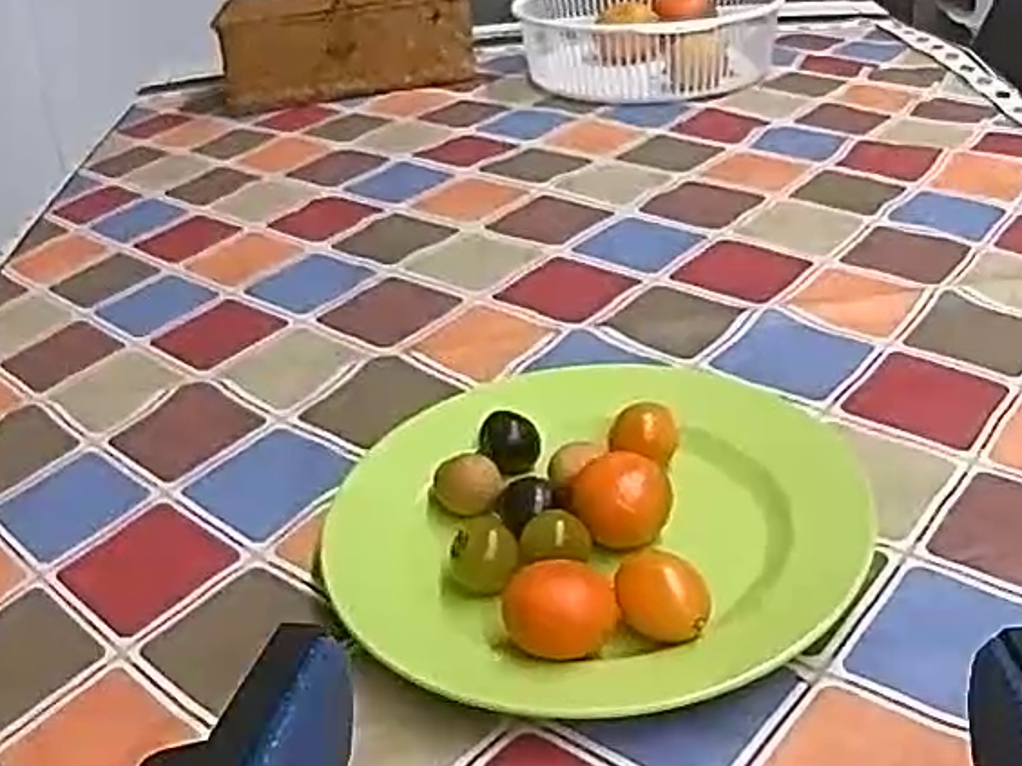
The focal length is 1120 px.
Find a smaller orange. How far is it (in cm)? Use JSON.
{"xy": [656, 593], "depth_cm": 38.4}
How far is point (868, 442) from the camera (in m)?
0.508
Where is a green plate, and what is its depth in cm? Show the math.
Location: (767, 486)
Edge pixels: (321, 543), (874, 543)
Apparent size = 874 − 321 = 553 px
Physical size ≈ 21.8 cm
Depth = focal length × physical size / apparent size = 1120 × 21.8 / 553 = 44.2 cm
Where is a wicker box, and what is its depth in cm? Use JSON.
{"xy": [395, 28], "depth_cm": 103.3}
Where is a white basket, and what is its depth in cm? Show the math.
Location: (586, 60)
Edge pixels: (523, 41), (777, 31)
Apparent size = √((777 − 523)² + (41 − 31)²) = 254 px
Physical size ≈ 23.3 cm
Depth = focal length × physical size / apparent size = 1120 × 23.3 / 254 = 102.7 cm
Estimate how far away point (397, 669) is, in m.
0.367
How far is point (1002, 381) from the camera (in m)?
0.550
